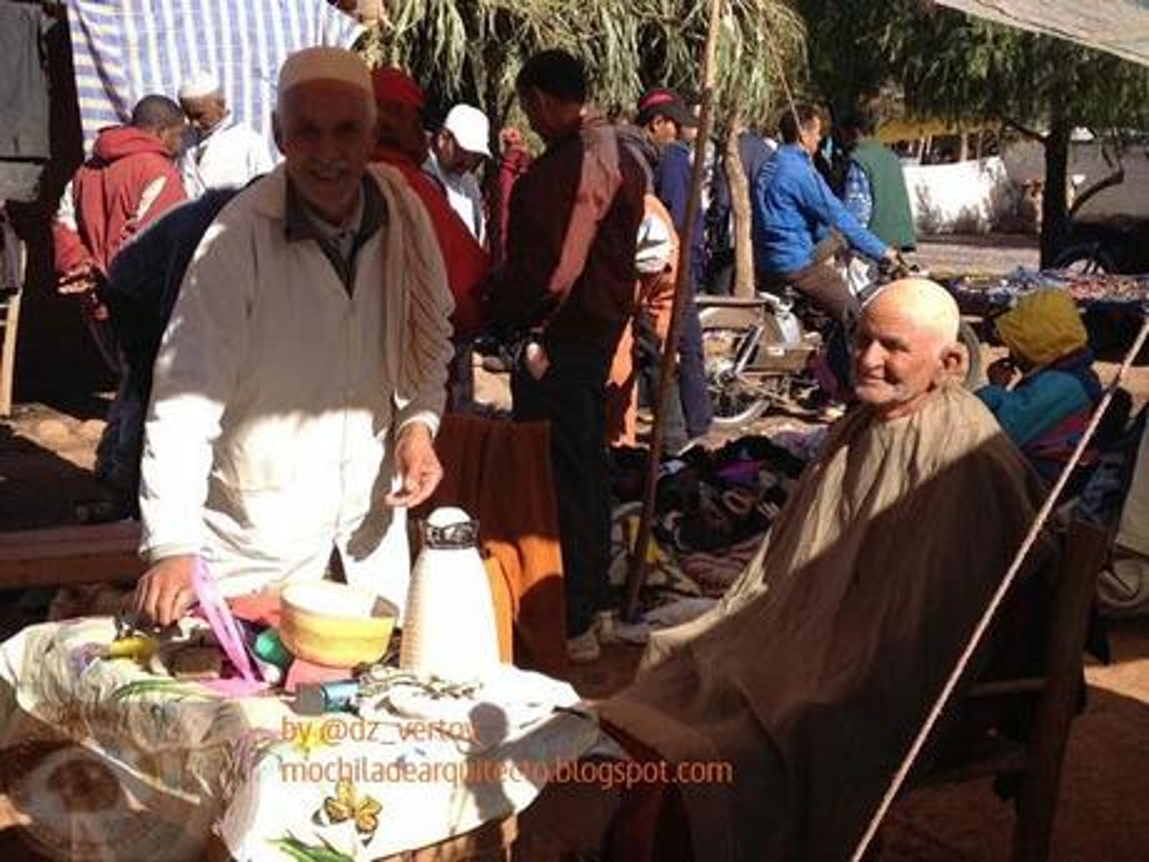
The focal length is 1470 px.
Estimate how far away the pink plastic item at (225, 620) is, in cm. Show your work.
Edges: (195, 562), (254, 694)
Real span ≈ 25.1 cm
Span in pixels = sqrt((254 - 195)^2 + (694 - 562)^2) = 145 px
Depth = focal length * real span / span in pixels = 1470 * 25.1 / 145 = 254.5 cm
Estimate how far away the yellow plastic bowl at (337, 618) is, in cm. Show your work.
Edges: (278, 622), (397, 622)
Real span ≈ 20.1 cm
Span in pixels = 397 - 278 = 119 px
Depth = focal length * real span / span in pixels = 1470 * 20.1 / 119 = 248.3 cm
